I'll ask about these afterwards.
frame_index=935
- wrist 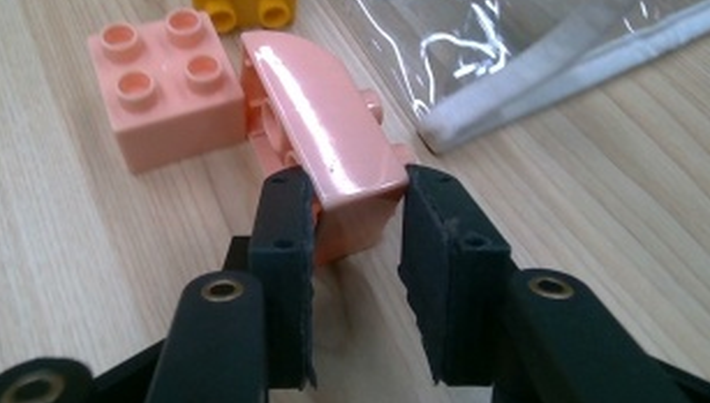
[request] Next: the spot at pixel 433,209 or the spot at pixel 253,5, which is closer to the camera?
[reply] spot at pixel 433,209
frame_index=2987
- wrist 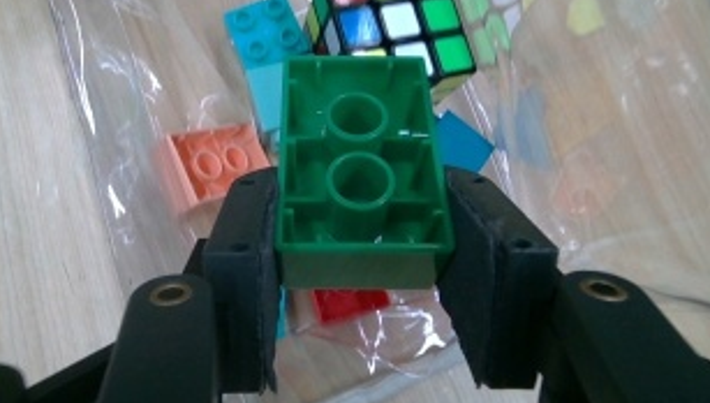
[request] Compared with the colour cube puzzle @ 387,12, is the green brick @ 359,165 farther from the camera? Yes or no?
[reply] No.
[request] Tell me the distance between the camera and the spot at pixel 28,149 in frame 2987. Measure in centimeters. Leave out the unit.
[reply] 21.3
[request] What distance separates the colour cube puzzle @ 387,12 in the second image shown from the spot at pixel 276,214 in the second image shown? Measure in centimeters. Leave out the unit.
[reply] 14.8
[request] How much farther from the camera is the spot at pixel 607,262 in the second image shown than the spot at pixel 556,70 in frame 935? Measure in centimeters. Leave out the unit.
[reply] 14.9
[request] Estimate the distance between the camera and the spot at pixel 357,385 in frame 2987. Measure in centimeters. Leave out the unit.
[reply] 23.4
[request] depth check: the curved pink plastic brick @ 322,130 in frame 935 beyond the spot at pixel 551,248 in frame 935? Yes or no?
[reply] No.
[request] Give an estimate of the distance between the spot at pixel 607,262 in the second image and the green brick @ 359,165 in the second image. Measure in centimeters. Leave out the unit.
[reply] 24.0
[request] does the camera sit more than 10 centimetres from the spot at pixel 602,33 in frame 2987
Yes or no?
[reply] Yes.
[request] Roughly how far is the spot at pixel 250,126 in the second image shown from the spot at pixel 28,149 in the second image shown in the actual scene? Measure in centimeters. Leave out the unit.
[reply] 10.0
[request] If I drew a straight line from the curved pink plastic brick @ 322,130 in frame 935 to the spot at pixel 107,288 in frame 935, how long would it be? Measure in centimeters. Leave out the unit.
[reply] 6.3
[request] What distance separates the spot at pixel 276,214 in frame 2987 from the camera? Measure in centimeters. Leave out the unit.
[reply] 8.4
